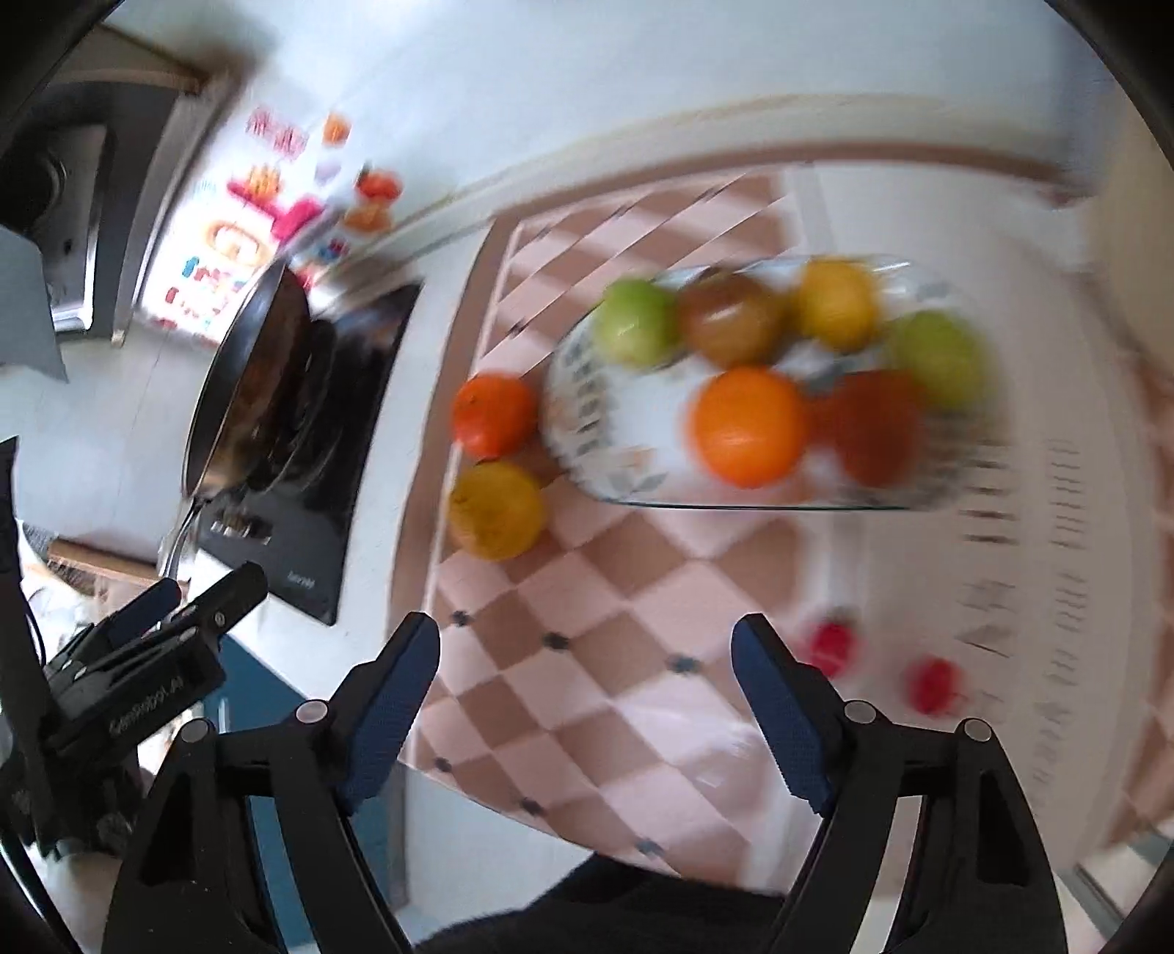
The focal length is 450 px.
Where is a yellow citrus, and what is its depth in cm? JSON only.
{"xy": [497, 508], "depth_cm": 25.7}
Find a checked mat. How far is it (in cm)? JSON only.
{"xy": [632, 610], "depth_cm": 25.8}
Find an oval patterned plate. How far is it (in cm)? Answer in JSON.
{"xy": [610, 434], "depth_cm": 28.3}
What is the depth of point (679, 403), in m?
0.268
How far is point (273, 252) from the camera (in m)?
0.481
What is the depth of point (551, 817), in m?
0.243
